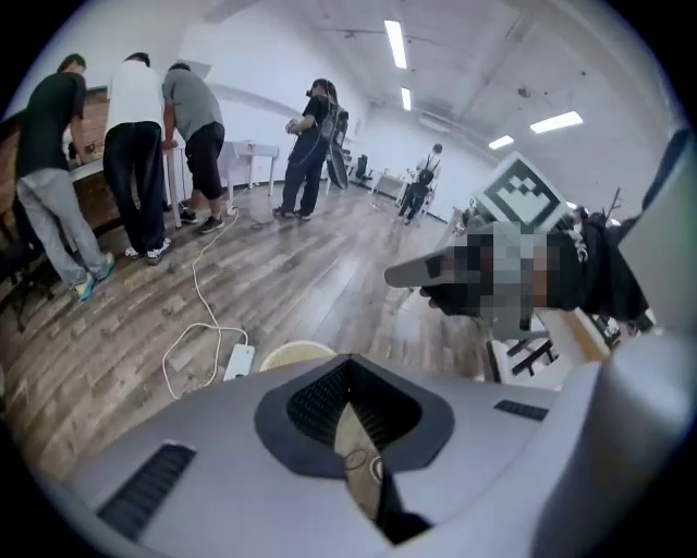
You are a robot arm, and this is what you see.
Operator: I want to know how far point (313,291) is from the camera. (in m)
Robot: Approximately 1.074 meters.
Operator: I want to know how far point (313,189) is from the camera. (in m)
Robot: Approximately 1.783 meters.
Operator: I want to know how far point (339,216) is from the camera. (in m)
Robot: Approximately 2.431 meters.
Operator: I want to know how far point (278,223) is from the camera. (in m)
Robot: Approximately 1.683 meters.
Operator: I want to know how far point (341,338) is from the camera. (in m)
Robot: Approximately 0.866 meters.
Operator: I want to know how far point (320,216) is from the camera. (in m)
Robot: Approximately 2.200 meters.
